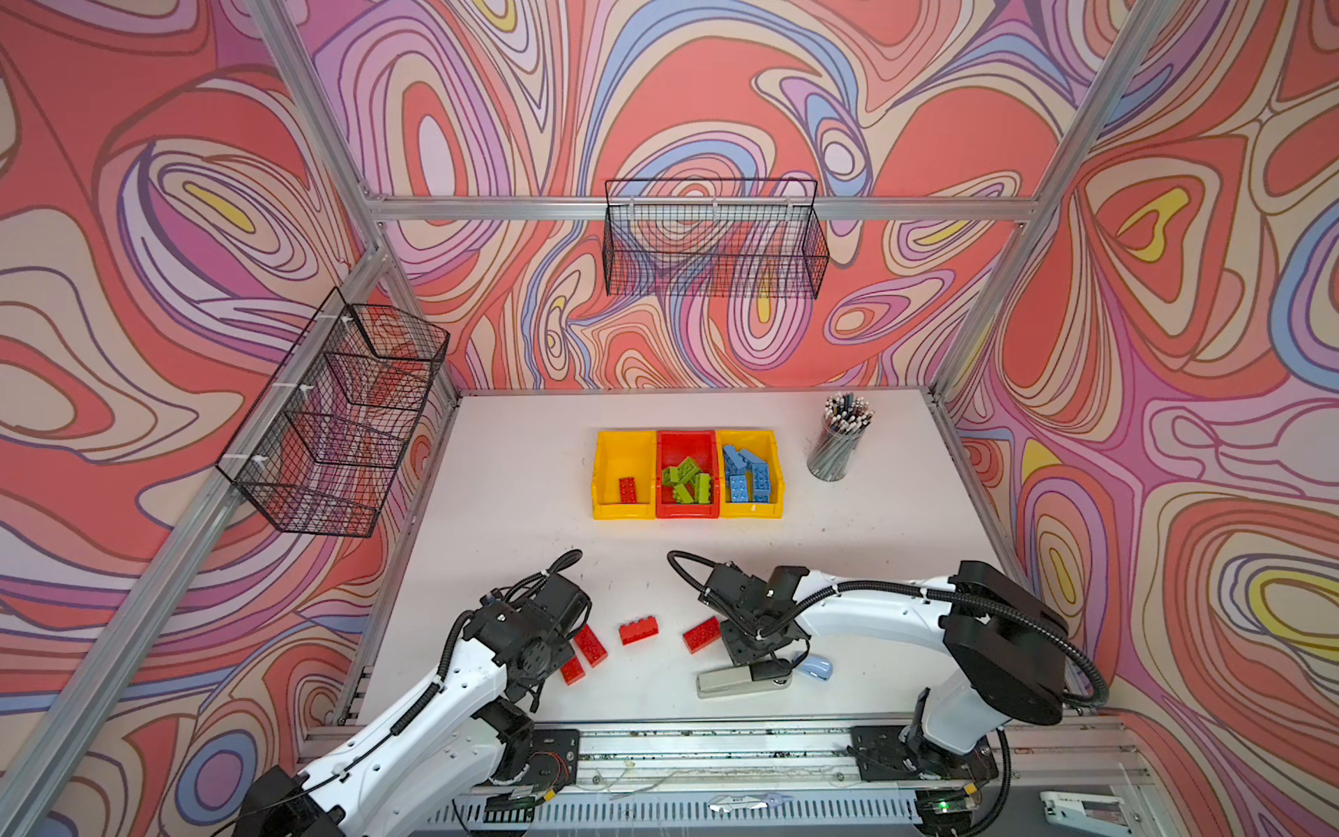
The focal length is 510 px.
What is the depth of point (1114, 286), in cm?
78.7
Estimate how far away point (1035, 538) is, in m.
0.956
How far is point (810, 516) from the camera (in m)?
1.023
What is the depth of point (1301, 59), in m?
0.563
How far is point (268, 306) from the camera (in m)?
0.715
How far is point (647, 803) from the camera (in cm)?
71.1
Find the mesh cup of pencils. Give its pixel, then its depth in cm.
(846, 414), 95.3 cm
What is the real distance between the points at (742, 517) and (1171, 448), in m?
0.637
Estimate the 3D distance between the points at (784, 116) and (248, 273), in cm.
83.2
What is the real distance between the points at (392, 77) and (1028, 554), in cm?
137.4
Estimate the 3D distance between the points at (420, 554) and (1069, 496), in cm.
115.9
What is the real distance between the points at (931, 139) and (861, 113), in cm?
12.9
